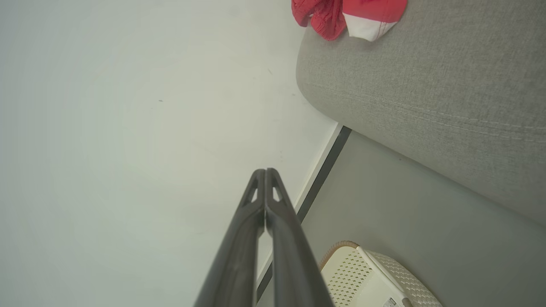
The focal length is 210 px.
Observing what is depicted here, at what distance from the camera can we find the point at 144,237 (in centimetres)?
66.9

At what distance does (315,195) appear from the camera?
0.794 m

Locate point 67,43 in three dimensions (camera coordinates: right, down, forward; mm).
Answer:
(-444, -238, 432)

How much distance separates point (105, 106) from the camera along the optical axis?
502 millimetres

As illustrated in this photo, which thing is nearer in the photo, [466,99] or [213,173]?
[466,99]

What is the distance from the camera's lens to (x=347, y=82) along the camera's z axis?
290mm

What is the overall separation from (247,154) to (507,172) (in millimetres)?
568

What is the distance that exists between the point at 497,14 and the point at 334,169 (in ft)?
2.087

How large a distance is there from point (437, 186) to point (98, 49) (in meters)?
0.802

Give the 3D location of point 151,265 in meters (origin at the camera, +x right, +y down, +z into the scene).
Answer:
(-0.419, 0.391, 0.717)

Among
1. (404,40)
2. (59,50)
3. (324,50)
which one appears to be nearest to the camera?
(404,40)

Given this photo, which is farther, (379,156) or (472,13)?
(379,156)

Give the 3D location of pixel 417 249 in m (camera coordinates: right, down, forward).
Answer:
(0.310, 0.207, 0.438)

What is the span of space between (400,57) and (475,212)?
1.180ft

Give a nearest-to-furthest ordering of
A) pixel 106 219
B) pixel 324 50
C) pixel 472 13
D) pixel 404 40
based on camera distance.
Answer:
pixel 472 13
pixel 404 40
pixel 324 50
pixel 106 219

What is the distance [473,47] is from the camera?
0.472 feet

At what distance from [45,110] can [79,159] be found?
137 mm

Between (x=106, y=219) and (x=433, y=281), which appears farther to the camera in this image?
(x=106, y=219)

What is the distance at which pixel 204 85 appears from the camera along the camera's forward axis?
54.6cm

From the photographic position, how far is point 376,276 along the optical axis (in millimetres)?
491

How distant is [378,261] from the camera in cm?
38.7

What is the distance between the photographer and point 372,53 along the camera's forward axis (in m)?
0.238

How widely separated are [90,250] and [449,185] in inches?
39.00
